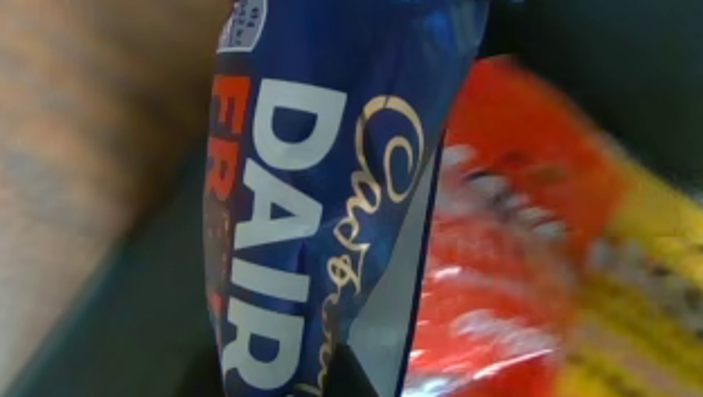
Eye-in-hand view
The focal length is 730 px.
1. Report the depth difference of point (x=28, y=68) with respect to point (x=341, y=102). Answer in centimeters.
8.9
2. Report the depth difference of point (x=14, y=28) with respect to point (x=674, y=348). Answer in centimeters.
-5.4
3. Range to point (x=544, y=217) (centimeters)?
19.4
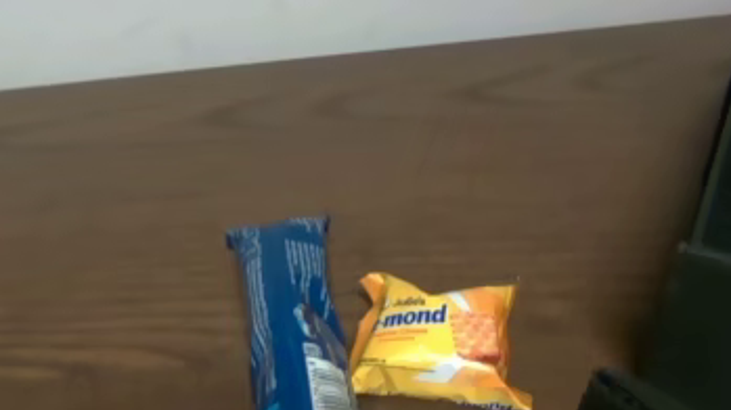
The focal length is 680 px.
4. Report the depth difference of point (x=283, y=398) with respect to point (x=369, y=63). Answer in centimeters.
-33.0
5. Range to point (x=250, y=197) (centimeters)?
42.4
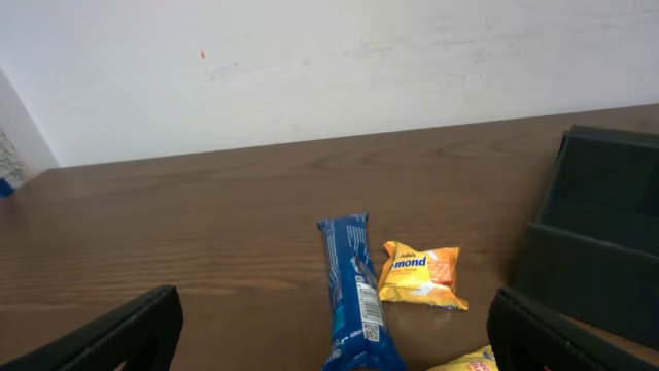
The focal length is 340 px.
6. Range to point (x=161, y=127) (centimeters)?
61.4
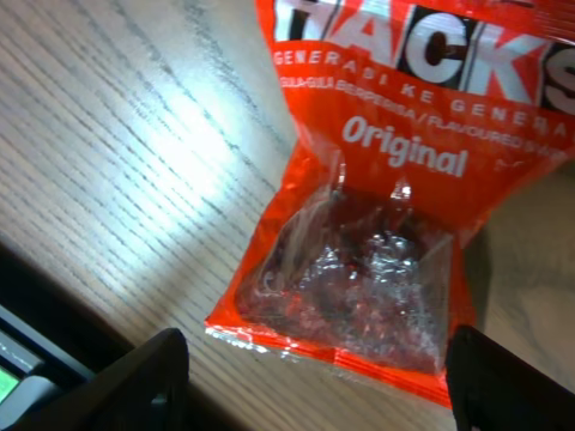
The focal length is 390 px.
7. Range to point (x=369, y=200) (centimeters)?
10.6
